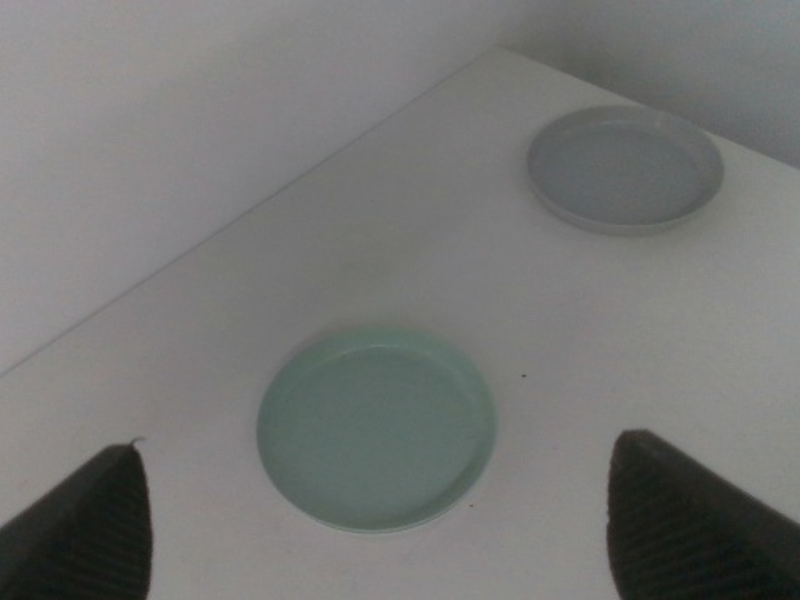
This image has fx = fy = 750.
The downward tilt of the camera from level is 49°.
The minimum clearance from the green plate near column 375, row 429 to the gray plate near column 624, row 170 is 18 centimeters.
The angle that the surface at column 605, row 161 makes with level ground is 2°.
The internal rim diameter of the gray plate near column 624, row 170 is 16 centimeters.
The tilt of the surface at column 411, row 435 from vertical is 88°.
